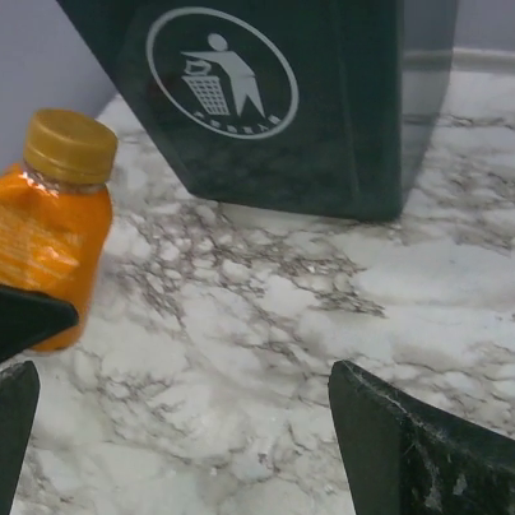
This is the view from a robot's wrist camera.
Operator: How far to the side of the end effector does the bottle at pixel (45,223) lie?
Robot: From here, 63 mm to the left.
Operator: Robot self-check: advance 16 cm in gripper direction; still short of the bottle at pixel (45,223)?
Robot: no
